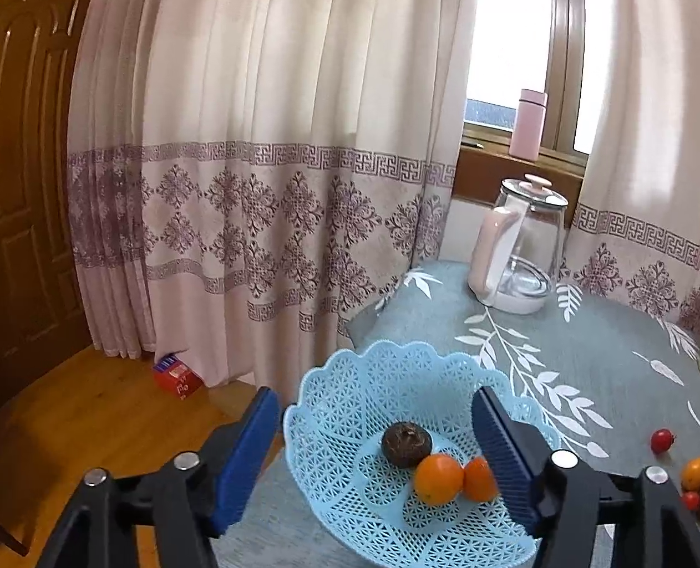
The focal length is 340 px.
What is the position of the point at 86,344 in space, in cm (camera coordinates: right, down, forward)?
(-134.1, 27.4, 132.6)

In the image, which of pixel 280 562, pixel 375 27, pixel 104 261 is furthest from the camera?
pixel 104 261

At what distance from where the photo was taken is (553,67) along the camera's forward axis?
1.998ft

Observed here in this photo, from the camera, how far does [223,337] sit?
3.522ft

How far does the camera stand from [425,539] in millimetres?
188

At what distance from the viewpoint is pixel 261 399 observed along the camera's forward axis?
102 mm

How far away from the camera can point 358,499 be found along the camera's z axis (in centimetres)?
21.5

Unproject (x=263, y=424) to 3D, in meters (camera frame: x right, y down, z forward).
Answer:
(-0.027, 0.043, 0.098)

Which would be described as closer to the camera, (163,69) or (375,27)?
(375,27)

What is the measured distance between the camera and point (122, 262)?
1.136m

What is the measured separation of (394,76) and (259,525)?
28.81 inches

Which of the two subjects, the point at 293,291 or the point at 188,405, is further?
the point at 188,405

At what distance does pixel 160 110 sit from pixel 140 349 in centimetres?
100.0

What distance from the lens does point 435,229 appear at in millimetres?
727

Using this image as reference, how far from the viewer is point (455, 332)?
16.66 inches

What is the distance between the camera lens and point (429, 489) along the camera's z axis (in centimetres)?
20.4

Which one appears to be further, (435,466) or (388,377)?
(388,377)

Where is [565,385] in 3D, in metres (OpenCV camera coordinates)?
(0.262, 0.121, 0.344)

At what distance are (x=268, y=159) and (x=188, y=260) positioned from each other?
540 millimetres

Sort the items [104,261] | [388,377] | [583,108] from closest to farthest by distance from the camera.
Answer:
[388,377], [583,108], [104,261]

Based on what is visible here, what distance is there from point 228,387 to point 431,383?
41.83 inches

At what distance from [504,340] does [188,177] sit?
3.264ft

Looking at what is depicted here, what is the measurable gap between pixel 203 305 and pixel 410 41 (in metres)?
0.989
